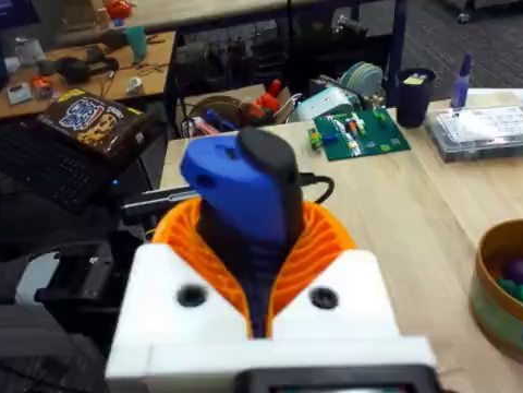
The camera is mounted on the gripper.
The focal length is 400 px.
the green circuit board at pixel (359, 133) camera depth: 86.9cm.
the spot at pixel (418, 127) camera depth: 86.0cm.
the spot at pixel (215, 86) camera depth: 258.0cm.
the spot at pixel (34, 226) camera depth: 213.3cm.
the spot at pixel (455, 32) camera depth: 330.9cm.
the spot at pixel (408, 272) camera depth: 58.3cm.
